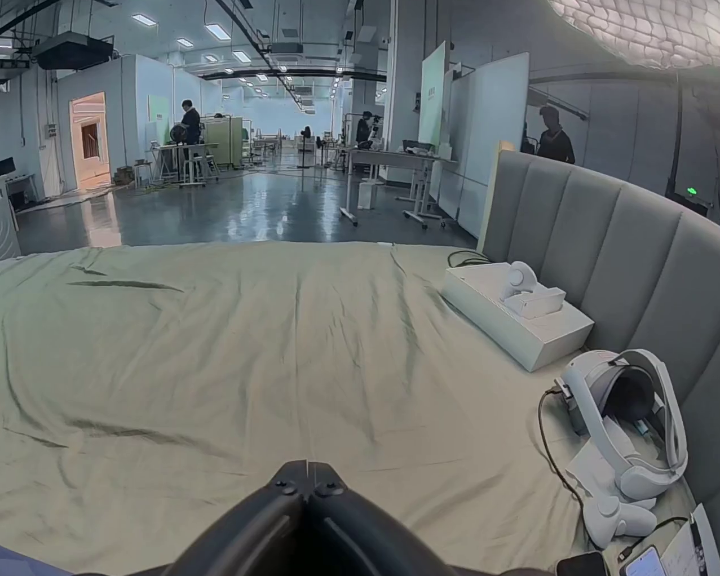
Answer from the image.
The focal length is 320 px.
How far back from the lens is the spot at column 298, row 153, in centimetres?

610.7 cm

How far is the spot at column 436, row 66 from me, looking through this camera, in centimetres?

342.6 cm

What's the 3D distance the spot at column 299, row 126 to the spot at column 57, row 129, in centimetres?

554.9 cm

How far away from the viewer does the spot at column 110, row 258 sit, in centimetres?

76.0 cm

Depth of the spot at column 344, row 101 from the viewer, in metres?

6.118 m

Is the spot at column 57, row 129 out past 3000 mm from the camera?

yes

